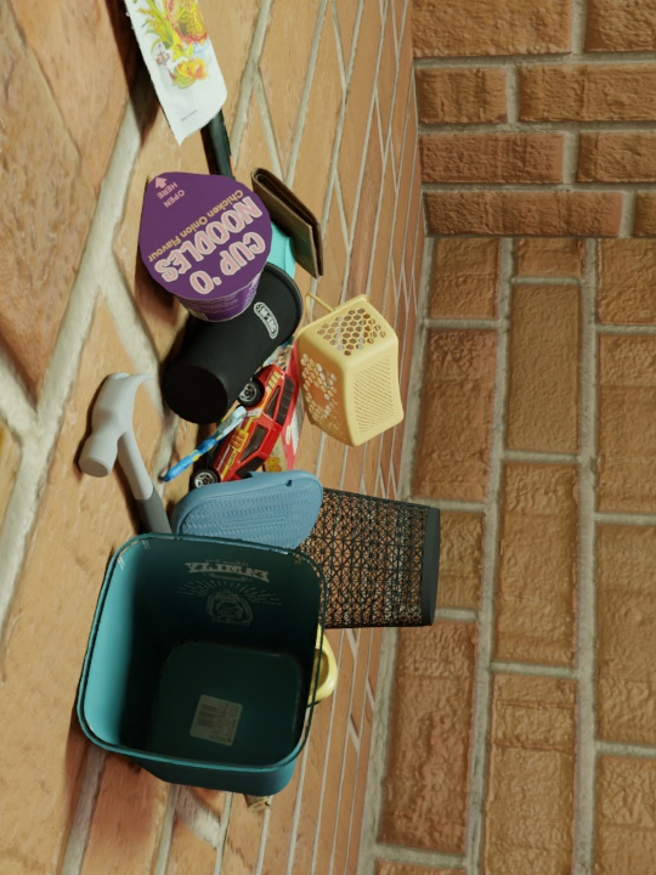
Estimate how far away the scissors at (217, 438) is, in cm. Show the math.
Edge pixels: (230, 422), (200, 454)
Real size across the line of sight ≈ 5.2 cm
Apparent size = √((230 − 200)² + (454 − 422)²) = 44 px
Focal length ≈ 1110 px
Distance = focal length × real size / apparent size = 1110 × 5.2 / 44 = 131.2 cm
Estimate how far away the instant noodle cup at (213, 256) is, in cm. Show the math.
Edge pixels: (205, 174), (205, 320)
Real size across the line of sight ≈ 14.1 cm
Apparent size = 320 − 174 = 146 px
Distance = focal length × real size / apparent size = 1110 × 14.1 / 146 = 107.2 cm
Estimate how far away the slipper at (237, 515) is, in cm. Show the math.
Edge pixels: (178, 501), (316, 521)
Real size across the line of sight ≈ 15.1 cm
Apparent size = √((316 − 178)² + (521 − 501)²) = 139 px
Distance = focal length × real size / apparent size = 1110 × 15.1 / 139 = 120.6 cm
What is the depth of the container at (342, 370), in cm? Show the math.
Edge pixels: (357, 296), (356, 446)
Real size across the line of sight ≈ 21.4 cm
Apparent size = √((357 − 356)² + (446 − 296)²) = 150 px
Distance = focal length × real size / apparent size = 1110 × 21.4 / 150 = 158.4 cm
